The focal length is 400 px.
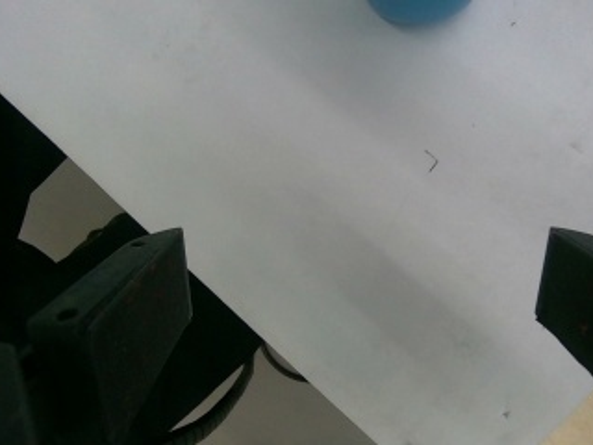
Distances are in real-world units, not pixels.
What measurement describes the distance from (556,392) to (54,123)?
241 millimetres

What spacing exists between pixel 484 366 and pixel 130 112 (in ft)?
0.601

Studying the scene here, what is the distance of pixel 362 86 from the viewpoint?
0.162 metres

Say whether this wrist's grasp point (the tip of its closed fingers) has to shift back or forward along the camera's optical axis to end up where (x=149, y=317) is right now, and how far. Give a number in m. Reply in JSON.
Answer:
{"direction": "back", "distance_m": 0.031}

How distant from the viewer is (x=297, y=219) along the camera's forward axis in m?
0.168

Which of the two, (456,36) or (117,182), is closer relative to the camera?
(456,36)

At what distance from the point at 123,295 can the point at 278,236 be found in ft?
0.331

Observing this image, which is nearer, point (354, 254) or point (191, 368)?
point (354, 254)

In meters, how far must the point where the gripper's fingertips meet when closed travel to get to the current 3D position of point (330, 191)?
0.057

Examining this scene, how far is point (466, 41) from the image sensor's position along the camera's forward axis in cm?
15.3

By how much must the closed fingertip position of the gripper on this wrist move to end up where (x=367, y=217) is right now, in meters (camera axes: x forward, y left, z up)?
(0.050, -0.011, 0.008)

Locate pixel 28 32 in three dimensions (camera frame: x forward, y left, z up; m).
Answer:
(0.193, 0.122, 0.087)

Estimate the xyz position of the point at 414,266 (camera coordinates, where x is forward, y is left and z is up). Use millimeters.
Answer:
(158, -47, -17)

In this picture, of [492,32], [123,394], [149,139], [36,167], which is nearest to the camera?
[123,394]

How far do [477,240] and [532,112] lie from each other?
0.054 meters

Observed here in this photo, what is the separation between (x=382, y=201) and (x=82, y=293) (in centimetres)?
11.7

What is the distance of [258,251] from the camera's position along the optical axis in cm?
17.1

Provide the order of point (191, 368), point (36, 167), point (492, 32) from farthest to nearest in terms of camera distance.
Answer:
point (36, 167)
point (191, 368)
point (492, 32)

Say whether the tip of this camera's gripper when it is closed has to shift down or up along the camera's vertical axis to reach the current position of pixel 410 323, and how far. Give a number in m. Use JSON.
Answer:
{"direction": "down", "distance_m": 0.034}

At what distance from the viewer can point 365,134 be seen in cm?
16.2

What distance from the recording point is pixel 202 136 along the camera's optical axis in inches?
6.93

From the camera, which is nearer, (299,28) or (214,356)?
(299,28)

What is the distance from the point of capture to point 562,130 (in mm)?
146

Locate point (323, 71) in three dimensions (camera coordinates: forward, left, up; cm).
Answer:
(16.5, -1.1, 6.2)

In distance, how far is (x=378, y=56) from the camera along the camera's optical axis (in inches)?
6.30

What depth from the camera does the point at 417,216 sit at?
0.158m

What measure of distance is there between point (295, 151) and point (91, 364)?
0.396 feet
